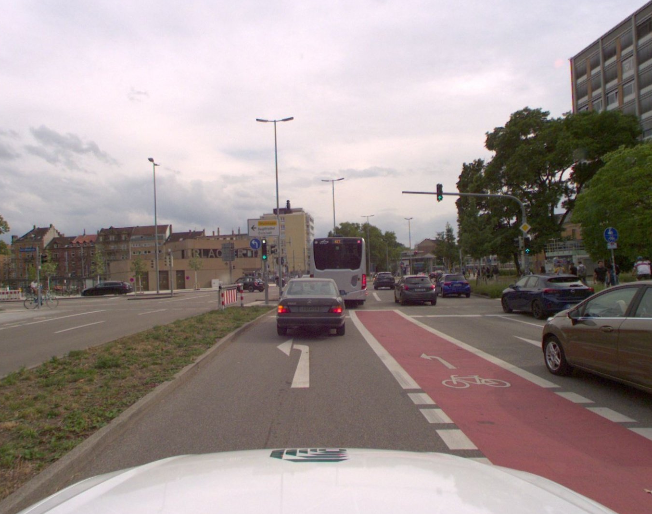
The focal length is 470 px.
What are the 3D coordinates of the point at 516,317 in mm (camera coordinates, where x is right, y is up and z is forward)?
(6133, -1966, 15533)

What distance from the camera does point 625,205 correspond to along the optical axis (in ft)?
71.5

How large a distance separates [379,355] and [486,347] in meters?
2.33

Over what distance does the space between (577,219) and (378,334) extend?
1718 centimetres

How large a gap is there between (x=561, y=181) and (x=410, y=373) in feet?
170

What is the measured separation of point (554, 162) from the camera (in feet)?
167

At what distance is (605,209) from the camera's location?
78.8 ft

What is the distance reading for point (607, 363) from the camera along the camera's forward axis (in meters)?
5.79

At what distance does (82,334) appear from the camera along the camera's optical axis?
39.8 feet

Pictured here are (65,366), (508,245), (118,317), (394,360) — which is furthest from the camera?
(508,245)

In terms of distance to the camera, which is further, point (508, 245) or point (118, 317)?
point (508, 245)

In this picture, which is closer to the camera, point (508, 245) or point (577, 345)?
point (577, 345)

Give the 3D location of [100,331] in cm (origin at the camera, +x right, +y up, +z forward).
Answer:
(-645, -208, 1288)

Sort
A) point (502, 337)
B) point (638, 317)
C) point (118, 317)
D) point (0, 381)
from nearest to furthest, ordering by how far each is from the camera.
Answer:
point (638, 317) → point (0, 381) → point (502, 337) → point (118, 317)

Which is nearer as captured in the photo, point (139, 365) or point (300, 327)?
point (139, 365)

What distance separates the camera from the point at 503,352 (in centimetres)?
892

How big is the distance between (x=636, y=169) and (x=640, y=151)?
1178mm

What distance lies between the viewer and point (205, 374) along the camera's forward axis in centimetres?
700

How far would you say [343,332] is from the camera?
1138cm

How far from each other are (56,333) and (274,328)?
20.3 ft

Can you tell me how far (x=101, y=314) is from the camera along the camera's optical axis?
19120 millimetres

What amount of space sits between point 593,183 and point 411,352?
19124 mm

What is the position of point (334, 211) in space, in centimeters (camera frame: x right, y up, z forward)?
(80, 512, 5371)
